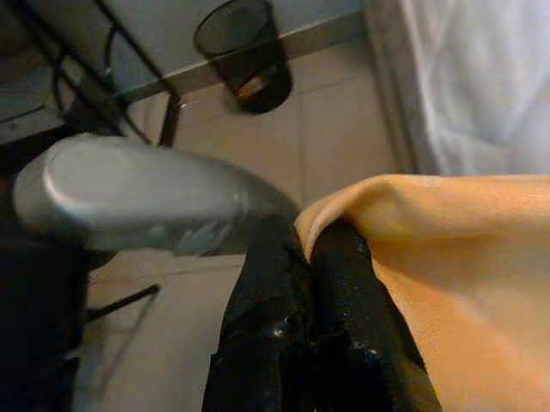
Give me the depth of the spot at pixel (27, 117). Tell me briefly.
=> Looks like 96.5 centimetres.
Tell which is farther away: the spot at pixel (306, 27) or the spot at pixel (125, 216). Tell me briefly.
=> The spot at pixel (306, 27).
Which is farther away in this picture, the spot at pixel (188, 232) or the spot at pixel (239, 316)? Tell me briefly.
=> the spot at pixel (188, 232)
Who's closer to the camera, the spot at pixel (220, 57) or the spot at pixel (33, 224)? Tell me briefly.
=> The spot at pixel (33, 224) sits closer.
